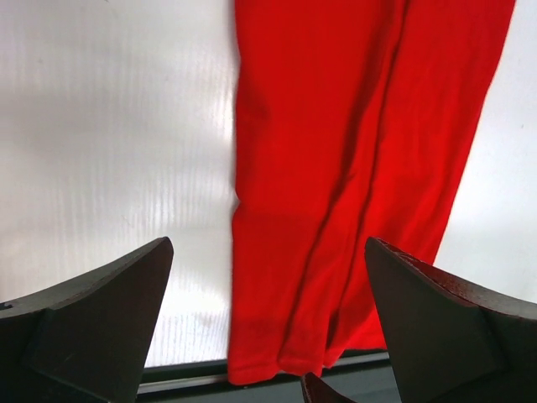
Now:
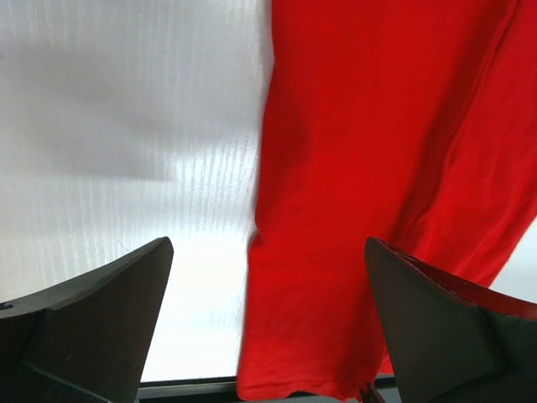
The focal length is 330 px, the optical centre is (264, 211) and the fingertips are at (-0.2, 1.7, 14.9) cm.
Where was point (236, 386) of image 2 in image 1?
[227, 369]
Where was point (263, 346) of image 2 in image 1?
[249, 320]
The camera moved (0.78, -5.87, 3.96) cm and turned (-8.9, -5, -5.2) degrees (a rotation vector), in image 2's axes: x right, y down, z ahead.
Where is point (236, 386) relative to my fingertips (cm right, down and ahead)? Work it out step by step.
In image 1: (227, 369)
Lens distortion: small
Corrected for the turn = (227, 369) rotated by (8.9, 5, 5.2) degrees = (246, 307)
Shift in y = 307 − 386 = -79 px
Pixels from centre = 307 − 211 = 96 px
Depth = (focal length × move down − pixels from centre × move ahead) ÷ shift = (330 × (-5.87) − 96 × 3.96) ÷ (-79) = (-1937.1 − 380.16) ÷ (-79) = -2317.26 ÷ (-79) = 29.3 cm
Right of the camera = (x − centre x) × depth ÷ focal length = (236 − 264) × 29.3 ÷ 330 = -2.5 cm
Down from the camera = (y − centre y) × depth ÷ focal length = (386 − 211) × 29.3 ÷ 330 = 15.5 cm
Offset = (right, down, depth) − fingertips = (-2.5, 15.5, 29.3) − (-0.2, 1.7, 14.9) = (-2.3, 13.8, 14.4) cm
Would the fingertips close on that exact spot? no
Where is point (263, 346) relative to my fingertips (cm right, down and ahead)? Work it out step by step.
In image 1: (249, 320)
Lens distortion: small
Corrected for the turn = (249, 320) rotated by (8.9, 5, 5.2) degrees = (271, 265)
Shift in y = 265 − 346 = -81 px
Pixels from centre = 265 − 211 = 54 px
Depth = (focal length × move down − pixels from centre × move ahead) ÷ shift = (330 × (-5.87) − 54 × 3.96) ÷ (-81) = (-1937.1 − 213.84) ÷ (-81) = -2150.94 ÷ (-81) = 26.6 cm
Right of the camera = (x − centre x) × depth ÷ focal length = (263 − 264) × 26.6 ÷ 330 = -0.1 cm
Down from the camera = (y − centre y) × depth ÷ focal length = (346 − 211) × 26.6 ÷ 330 = 10.9 cm
Offset = (right, down, depth) − fingertips = (-0.1, 10.9, 26.6) − (-0.2, 1.7, 14.9) = (0.1, 9.2, 11.7) cm
Would the fingertips close on that exact spot? no
